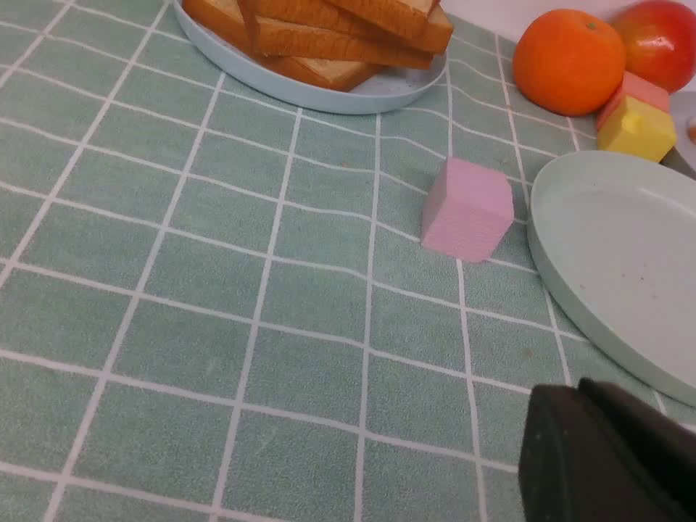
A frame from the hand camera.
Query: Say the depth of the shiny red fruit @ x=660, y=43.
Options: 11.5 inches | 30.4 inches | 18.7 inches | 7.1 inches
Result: 18.7 inches
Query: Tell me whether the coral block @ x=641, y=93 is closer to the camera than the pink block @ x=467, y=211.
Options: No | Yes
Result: No
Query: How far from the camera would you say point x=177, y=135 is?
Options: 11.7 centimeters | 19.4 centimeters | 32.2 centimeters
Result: 32.2 centimeters
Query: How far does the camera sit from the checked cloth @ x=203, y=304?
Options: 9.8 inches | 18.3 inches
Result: 9.8 inches
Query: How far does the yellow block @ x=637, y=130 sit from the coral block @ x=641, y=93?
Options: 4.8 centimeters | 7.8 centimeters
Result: 4.8 centimeters
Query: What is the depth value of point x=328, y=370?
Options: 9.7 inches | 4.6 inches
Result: 9.7 inches
